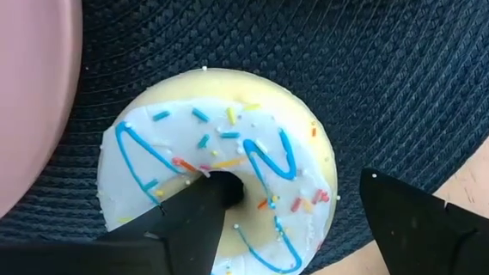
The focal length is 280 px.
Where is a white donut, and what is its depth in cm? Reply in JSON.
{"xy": [216, 120], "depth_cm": 7.9}
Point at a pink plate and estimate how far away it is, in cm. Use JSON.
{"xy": [40, 11], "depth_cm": 9.3}
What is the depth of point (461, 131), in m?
0.111
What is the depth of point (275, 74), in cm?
10.5
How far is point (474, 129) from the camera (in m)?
0.110
